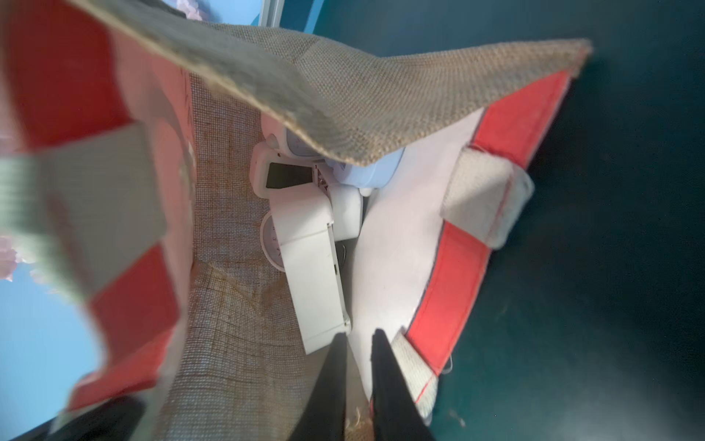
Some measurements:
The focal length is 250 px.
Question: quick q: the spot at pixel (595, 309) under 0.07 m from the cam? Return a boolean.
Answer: false

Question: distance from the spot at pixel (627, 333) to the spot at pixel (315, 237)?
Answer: 0.180 m

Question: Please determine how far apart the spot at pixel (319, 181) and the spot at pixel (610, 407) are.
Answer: 0.208 m

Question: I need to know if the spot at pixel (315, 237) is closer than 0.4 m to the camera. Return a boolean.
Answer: true

